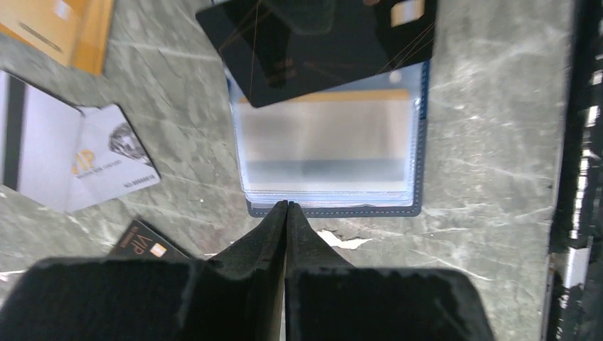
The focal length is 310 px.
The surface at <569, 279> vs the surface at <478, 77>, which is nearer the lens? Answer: the surface at <478, 77>
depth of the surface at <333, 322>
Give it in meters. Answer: 0.030m
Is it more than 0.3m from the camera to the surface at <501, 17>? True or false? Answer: false
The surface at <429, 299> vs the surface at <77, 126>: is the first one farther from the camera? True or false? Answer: false
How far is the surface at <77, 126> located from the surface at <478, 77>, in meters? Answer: 0.231m
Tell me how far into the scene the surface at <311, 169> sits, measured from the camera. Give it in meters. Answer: 0.177m
